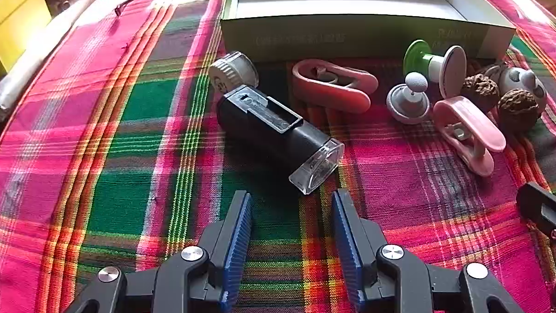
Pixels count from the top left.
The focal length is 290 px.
If you faced the camera, which of your ears, left or right, would be nearer to the green-and-white spool? Answer: Left.
If I put my fingers on the right side of the white ribbed knob, from the camera's view, are they between the white ribbed knob and the green-and-white spool? Answer: Yes.
To carry the pink clip over to the white ribbed knob, should the arm head toward the right side of the frame? Answer: No.
